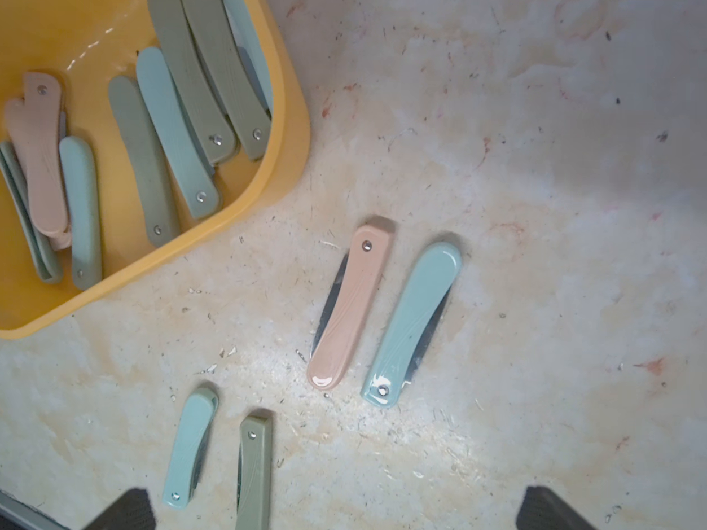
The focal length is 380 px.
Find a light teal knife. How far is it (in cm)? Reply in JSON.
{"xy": [409, 333], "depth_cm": 21.2}
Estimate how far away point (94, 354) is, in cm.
29.3
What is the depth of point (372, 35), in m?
0.201
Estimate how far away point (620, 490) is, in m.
0.203
